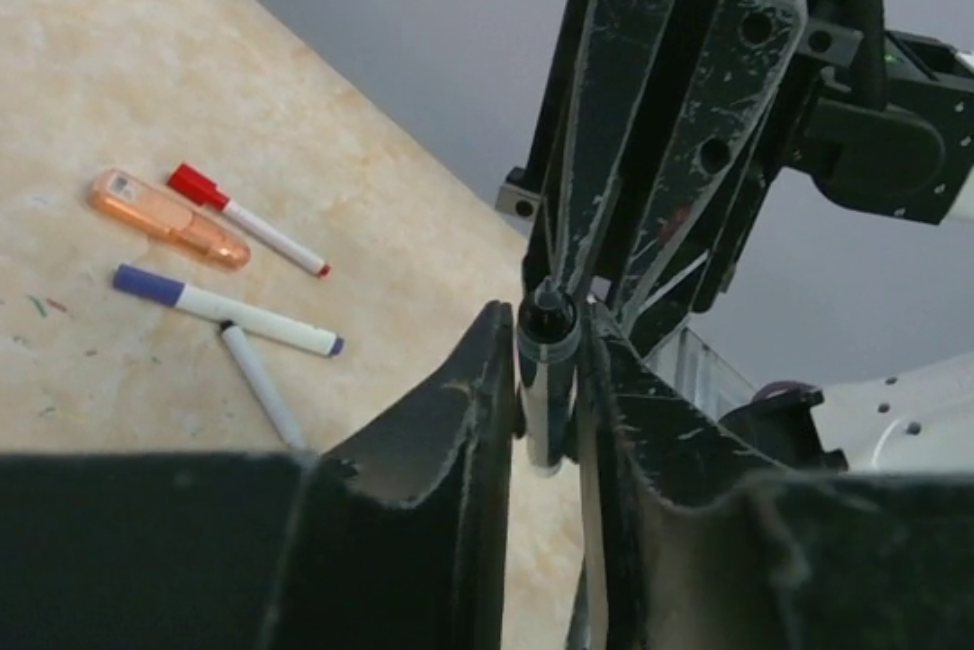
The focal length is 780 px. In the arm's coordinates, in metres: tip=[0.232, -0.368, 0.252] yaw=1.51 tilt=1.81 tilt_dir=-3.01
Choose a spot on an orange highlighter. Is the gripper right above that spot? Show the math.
Orange highlighter: at (141, 206)
Where the gripper would land: below the image
Gap right in the image: about -0.098 m
Gap up in the image: about 0.227 m
Image right, in the arm's axes = (cos(yaw), sin(yaw)) = (cos(1.51), sin(1.51)) = (0.061, 0.998)
Image up, in the arm's axes = (-sin(yaw), cos(yaw)) = (-0.998, 0.061)
Move = gap right * image right + gap up * image up = -0.098 * (0.061, 0.998) + 0.227 * (-0.998, 0.061) = (-0.233, -0.084) m
New position = tip + move = (0.232, -0.368) + (-0.233, -0.084) = (-0.001, -0.452) m
Distance to move = sqrt((-0.233)^2 + (-0.084)^2) = 0.248 m
Lined up (within 0.02 m)? 0.248 >= 0.02, so no
